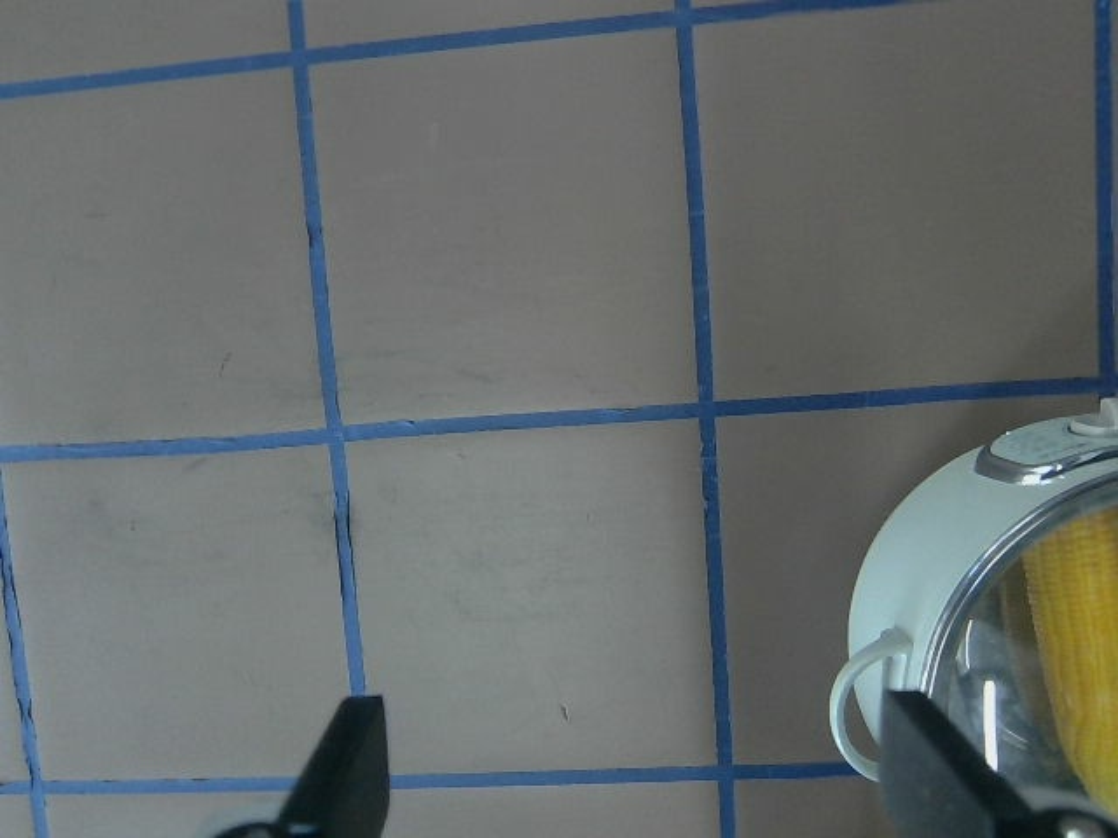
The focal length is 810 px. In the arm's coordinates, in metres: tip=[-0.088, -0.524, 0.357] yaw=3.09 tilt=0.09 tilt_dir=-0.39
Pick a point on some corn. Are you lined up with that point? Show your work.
Corn: at (1073, 563)
Where the gripper would land: (632, 469)
Offset right in the picture ~ 0.223 m
Offset up in the picture ~ -0.035 m
Picture right, in the arm's axes = (cos(yaw), sin(yaw)) = (cos(3.09), sin(3.09)) = (-0.999, 0.052)
Picture up, in the arm's axes = (-sin(yaw), cos(yaw)) = (-0.052, -0.999)
Move = offset right * picture right + offset up * picture up = 0.223 * (-0.999, 0.052) + (-0.035) * (-0.052, -0.999) = (-0.221, 0.047) m
Target = tip + move = (-0.088, -0.524) + (-0.221, 0.047) = (-0.309, -0.477) m
Length of the move = sqrt((-0.221)**2 + 0.047**2) = 0.226 m
Lined up (within 0.02 m)? 0.226 >= 0.02, so no
